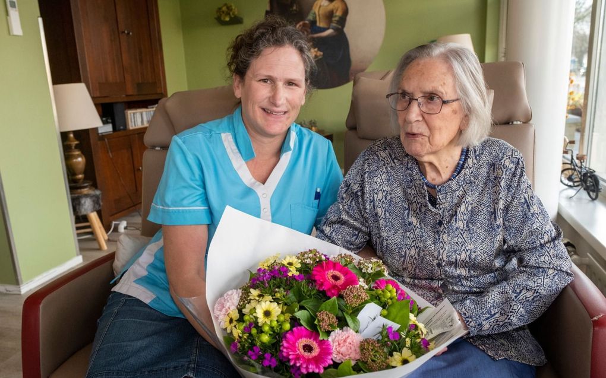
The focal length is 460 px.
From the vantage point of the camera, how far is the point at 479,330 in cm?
111

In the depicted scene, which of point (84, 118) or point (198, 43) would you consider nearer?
point (84, 118)

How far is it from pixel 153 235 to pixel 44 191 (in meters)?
1.89

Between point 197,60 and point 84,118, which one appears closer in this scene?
point 84,118

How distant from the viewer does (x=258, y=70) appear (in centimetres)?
125

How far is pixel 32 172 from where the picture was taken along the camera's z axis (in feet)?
9.60

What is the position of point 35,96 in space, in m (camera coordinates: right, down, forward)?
(-1.71, -0.59, 2.93)

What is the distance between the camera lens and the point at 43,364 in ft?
3.80

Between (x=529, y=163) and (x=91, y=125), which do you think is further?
(x=91, y=125)

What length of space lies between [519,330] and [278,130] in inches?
31.9

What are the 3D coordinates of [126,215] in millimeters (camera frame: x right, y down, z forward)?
(-1700, 258, 4434)

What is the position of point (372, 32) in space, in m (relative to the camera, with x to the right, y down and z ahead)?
(0.72, -1.61, 4.72)

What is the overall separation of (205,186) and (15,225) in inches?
86.2

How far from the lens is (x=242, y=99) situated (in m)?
1.31

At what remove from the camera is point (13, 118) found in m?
2.77

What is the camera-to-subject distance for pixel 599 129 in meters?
2.50

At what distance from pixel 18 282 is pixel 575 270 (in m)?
2.99

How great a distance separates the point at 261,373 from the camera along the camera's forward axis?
76 centimetres

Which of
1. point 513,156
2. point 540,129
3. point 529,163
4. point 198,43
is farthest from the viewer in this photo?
point 198,43

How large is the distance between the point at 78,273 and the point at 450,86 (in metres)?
1.14

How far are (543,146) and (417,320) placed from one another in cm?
152

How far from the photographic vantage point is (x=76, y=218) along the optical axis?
4145 millimetres

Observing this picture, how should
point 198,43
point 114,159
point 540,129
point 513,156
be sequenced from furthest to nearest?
point 198,43, point 114,159, point 540,129, point 513,156
